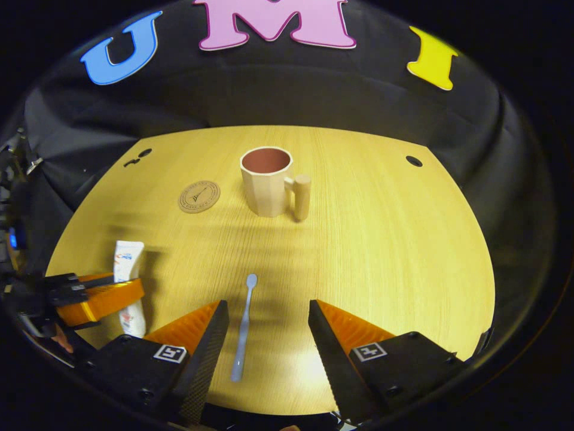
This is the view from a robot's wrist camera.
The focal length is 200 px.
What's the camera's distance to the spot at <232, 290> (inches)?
9.2 inches.
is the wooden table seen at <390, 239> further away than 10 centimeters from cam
Yes.
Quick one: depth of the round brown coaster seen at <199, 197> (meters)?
0.350 meters.
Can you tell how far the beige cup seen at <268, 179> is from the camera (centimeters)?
25.7 centimeters.
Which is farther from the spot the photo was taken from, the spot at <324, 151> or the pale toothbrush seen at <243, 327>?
The spot at <324, 151>.
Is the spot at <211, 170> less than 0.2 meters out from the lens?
No.
